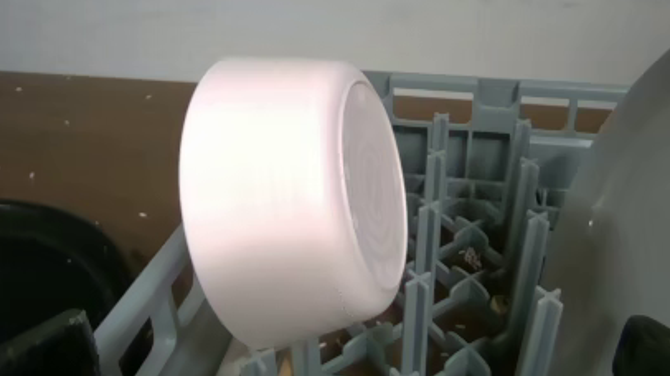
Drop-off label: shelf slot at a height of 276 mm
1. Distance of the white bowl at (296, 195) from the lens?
15.5 cm
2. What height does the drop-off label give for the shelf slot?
The label gives a height of 276 mm.
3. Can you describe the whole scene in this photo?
A round white container is tilted on its side in a grey plastic dish rack with upright prongs. A brown surface with small light specks lies behind it, below a pale wall. Part of a large, smooth grey-white object shows at the right, and a dark rounded object is at the left.
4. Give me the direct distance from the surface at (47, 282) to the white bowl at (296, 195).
28.6 cm
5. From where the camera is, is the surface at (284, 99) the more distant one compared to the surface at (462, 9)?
no
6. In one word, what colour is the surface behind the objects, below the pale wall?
Brown
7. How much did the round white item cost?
I can't tell its price from the photo.
